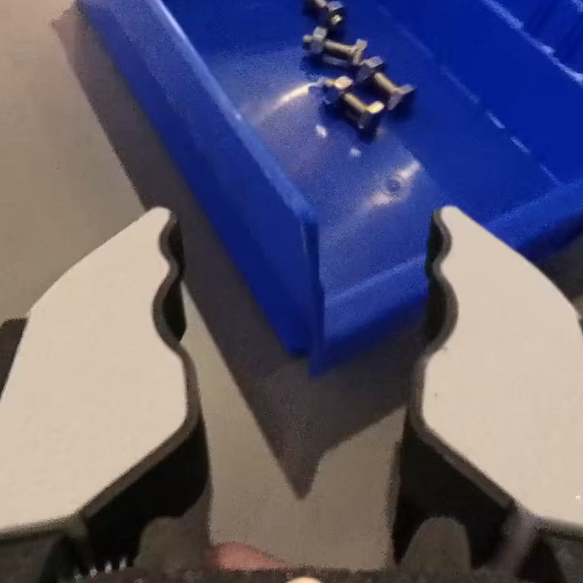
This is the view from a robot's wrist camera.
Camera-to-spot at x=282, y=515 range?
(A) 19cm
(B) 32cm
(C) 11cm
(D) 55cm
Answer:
(A)
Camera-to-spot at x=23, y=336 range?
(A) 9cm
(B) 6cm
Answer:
(A)
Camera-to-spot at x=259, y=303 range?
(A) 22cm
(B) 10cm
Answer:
(A)
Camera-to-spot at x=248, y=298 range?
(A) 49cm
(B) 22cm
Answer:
(B)
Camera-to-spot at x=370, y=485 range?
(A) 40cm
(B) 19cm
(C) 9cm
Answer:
(B)
